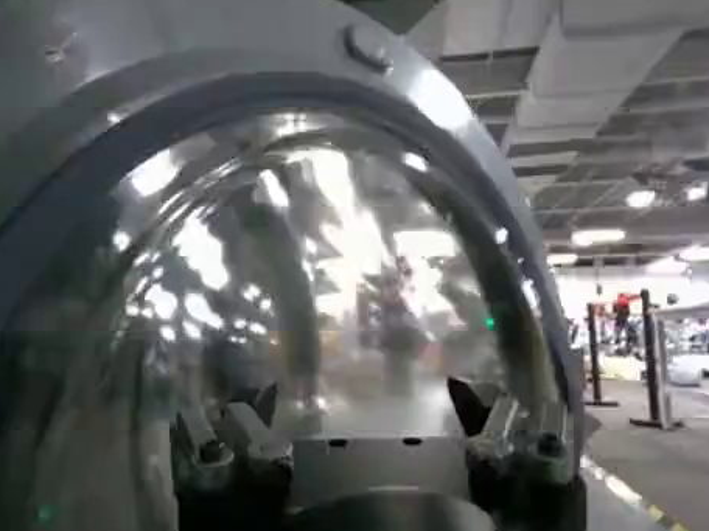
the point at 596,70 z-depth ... 17.9 feet
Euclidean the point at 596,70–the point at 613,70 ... 0.6 feet
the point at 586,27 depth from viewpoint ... 15.6 feet
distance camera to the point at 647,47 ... 16.5 feet
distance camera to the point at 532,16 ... 17.3 feet
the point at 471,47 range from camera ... 19.1 feet
